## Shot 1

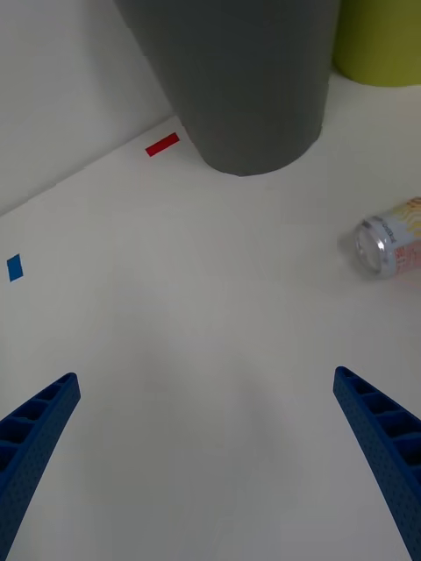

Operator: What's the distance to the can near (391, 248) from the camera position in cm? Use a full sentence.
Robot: Relative to the camera, the can near (391, 248) sits at a depth of 26.8 centimetres.
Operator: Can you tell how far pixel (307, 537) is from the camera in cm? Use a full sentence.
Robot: Relative to the camera, pixel (307, 537) sits at a depth of 24.4 centimetres.
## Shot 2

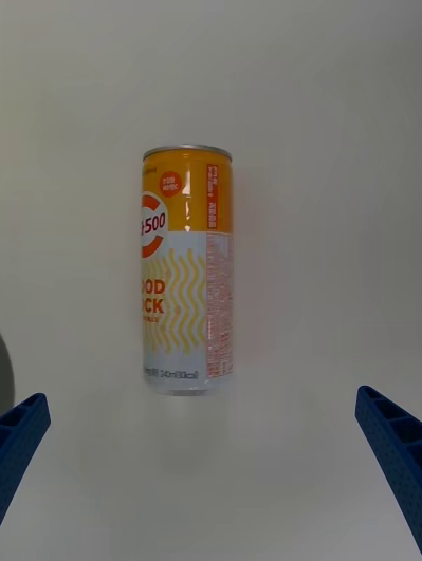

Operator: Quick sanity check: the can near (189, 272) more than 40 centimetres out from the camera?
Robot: no
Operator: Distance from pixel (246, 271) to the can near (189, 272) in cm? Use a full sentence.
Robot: The can near (189, 272) and pixel (246, 271) sit about 5.4 centimetres from each other.
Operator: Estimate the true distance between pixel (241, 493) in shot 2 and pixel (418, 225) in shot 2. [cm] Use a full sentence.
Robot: Pixel (418, 225) in shot 2 lies at a distance from pixel (241, 493) in shot 2 of about 19.6 centimetres.
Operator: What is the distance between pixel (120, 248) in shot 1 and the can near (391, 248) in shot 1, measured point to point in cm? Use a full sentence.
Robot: Taking depth into account, pixel (120, 248) in shot 1 and the can near (391, 248) in shot 1 are 28.0 centimetres apart.
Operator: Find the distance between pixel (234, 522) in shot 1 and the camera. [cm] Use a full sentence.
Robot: Along the camera's viewing axis, pixel (234, 522) in shot 1 is 26.0 centimetres out.
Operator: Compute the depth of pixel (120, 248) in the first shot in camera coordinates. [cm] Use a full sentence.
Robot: The range from the camera to pixel (120, 248) in the first shot is 40.1 centimetres.
